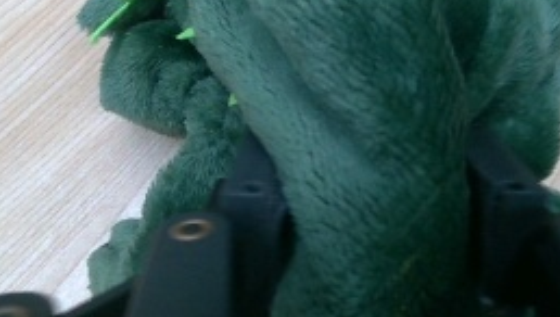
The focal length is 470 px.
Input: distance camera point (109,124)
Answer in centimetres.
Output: 17.2 cm
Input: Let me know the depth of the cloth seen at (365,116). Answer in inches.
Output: 2.9 in
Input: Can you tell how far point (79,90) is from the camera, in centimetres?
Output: 17.4 cm
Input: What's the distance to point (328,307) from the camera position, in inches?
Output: 3.0 in
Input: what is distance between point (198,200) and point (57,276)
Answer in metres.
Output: 0.093 m
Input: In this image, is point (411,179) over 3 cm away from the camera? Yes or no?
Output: yes
